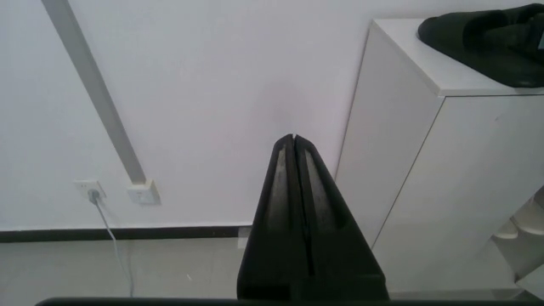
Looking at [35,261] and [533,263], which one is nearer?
[533,263]

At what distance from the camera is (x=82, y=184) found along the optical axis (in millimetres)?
659

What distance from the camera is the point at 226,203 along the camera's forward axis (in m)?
0.732

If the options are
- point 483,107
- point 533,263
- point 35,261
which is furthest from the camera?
point 35,261

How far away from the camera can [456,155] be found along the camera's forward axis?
1.070 feet

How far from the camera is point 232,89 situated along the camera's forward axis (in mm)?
518

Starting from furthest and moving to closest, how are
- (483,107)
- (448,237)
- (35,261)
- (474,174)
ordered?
(35,261)
(448,237)
(474,174)
(483,107)

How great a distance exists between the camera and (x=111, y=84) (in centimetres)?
50.1

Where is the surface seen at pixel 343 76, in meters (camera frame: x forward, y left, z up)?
(0.507, -0.139, 0.147)

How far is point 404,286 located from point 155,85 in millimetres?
682

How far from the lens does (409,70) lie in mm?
327

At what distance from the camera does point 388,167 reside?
0.397 m

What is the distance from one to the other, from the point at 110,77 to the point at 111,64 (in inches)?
1.07

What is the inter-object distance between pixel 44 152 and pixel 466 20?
773mm

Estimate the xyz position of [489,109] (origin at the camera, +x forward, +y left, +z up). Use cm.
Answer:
(28.3, -23.0, 4.9)

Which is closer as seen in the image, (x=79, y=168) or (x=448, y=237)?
(x=448, y=237)

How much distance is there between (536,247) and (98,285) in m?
1.046

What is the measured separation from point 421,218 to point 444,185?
75mm

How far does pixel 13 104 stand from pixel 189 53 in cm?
35.5

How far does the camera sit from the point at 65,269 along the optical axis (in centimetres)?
75.9

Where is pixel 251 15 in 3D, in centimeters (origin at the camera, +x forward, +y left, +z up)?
(44.0, 2.7, 22.3)

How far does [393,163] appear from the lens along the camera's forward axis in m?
0.379

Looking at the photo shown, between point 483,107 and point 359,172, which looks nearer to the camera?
point 483,107
